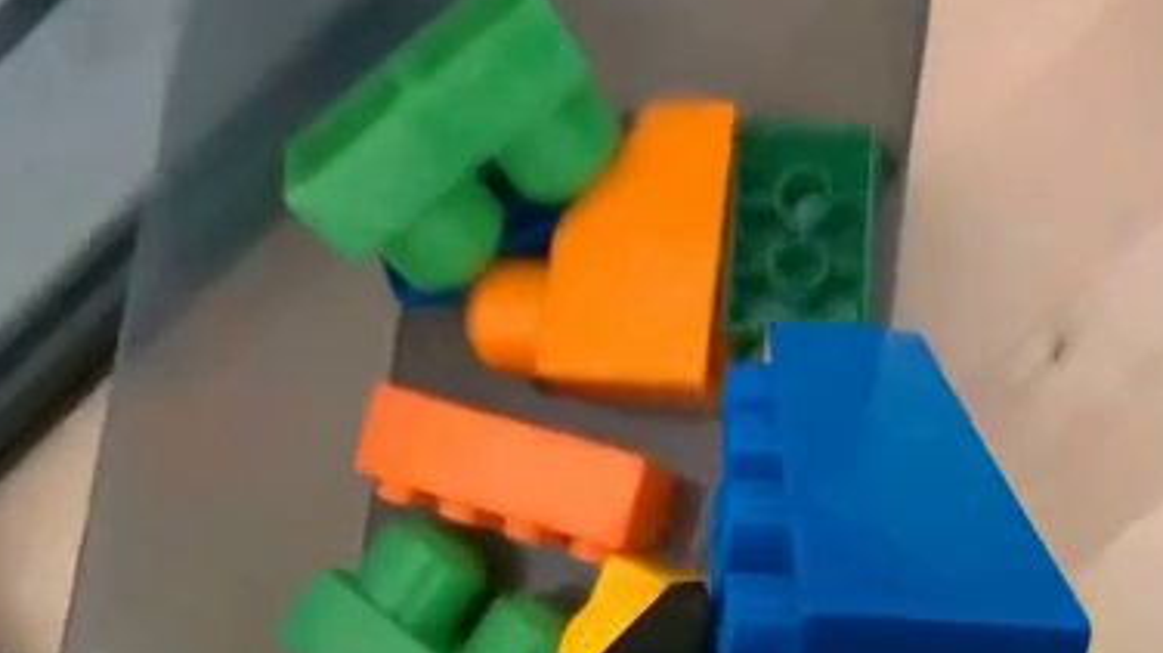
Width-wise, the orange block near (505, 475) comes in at 0.022 m.
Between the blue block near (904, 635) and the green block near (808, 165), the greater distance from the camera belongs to the green block.
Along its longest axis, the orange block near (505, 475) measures 0.069 m.
